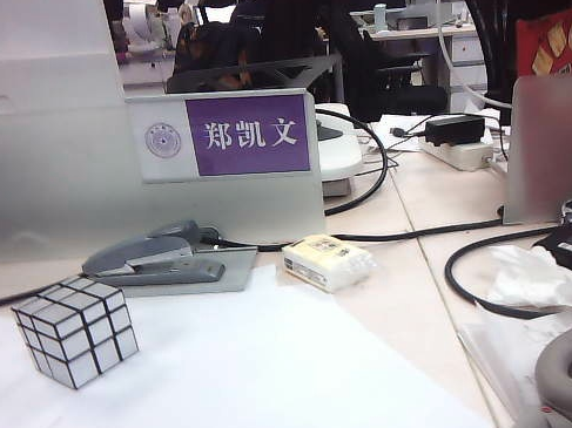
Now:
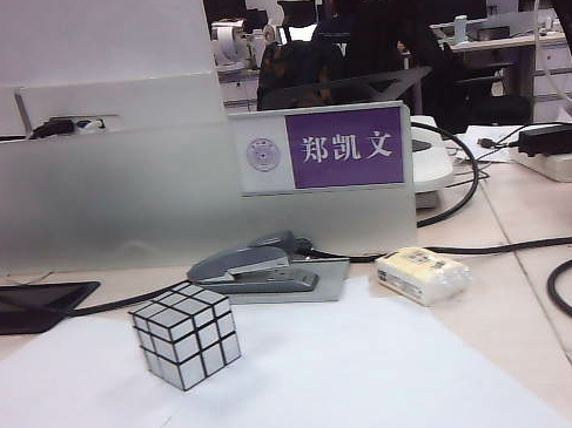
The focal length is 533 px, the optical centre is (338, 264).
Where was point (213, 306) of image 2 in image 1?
[104, 300]
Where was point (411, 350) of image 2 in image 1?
[313, 337]
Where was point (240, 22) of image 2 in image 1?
[153, 0]
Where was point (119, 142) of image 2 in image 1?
[7, 126]
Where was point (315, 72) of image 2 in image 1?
[234, 54]
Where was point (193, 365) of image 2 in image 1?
[84, 362]
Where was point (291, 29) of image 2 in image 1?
[208, 10]
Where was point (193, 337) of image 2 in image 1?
[82, 333]
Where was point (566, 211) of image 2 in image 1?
[467, 199]
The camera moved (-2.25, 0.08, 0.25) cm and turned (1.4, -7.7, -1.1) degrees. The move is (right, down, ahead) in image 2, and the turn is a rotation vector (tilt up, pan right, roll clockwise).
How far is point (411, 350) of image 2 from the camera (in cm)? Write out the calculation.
Match in image 1: (313, 337)
Lens distortion: small
With the camera's turn undone = (313, 337) rotated by (-1.4, 7.7, 1.1) degrees = (383, 351)
Shift in x = 383 - 411 = -28 px
Pixels from centre = 383 - 338 = 45 px
Depth = (focal length · move right - pixels from centre · move ahead) / shift = (533 · (-2.25) - 45 · 0.25) / (-28) = (-1199.25 - 11.25) / (-28) = -1210.5 / (-28) = 43.2 cm
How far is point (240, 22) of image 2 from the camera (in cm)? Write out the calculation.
Match in image 1: (153, 0)
Lens distortion: small
With the camera's turn undone = (153, 0) rotated by (-1.4, 7.7, 1.1) degrees = (236, 22)
Shift in x = 236 - 240 = -4 px, too small to triangulate
Estimated depth ≈ 363.7 cm
